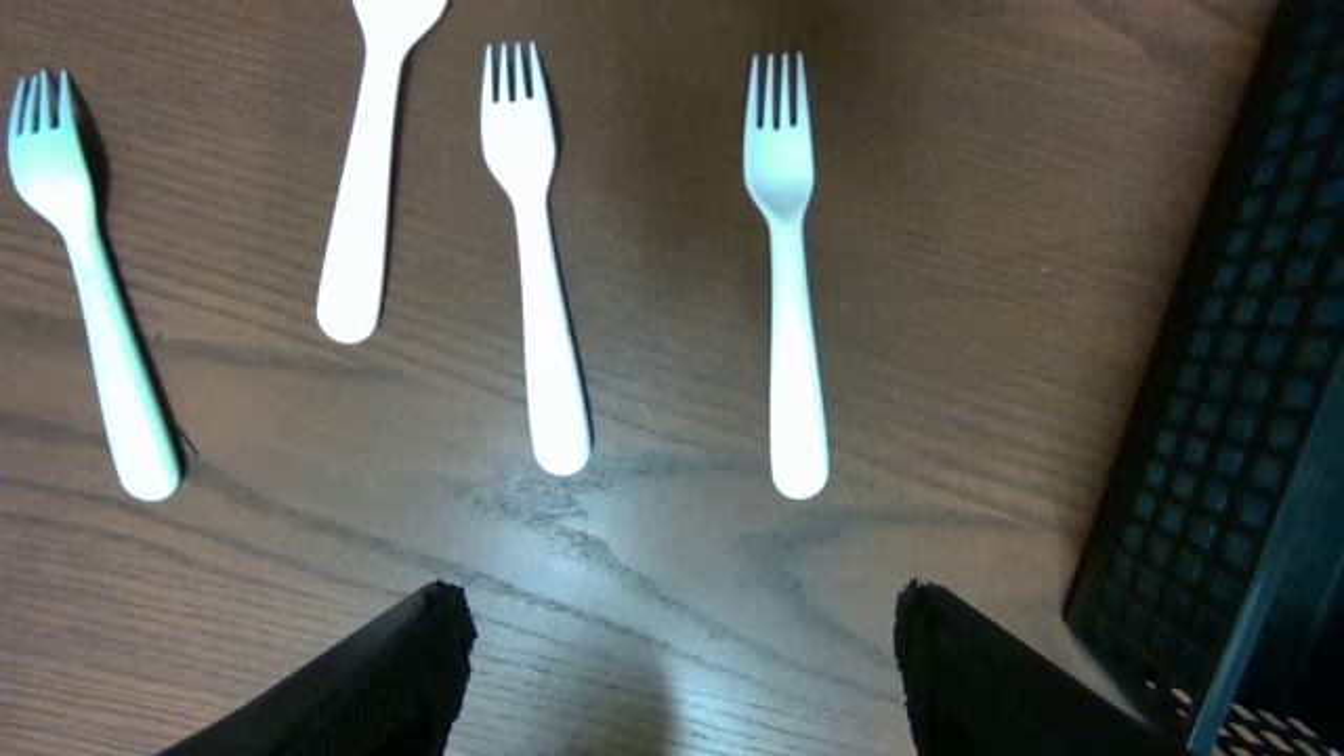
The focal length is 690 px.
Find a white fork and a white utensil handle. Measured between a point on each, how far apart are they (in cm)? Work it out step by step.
White fork: pixel (778, 143), depth ~ 24.5 cm
White utensil handle: pixel (801, 454), depth ~ 26.4 cm
Offset across the image ~ 11.4 cm
Depth offset = 26.4 - 24.5 = 1.9 cm
Total distance = sqrt(offset across the image**2 + depth offset**2) = sqrt(11.4**2 + 1.9**2) = 11.6 cm
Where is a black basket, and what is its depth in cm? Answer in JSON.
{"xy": [1206, 597], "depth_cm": 20.6}
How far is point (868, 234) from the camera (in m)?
0.256
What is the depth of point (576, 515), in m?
0.268
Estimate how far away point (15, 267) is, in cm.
25.2
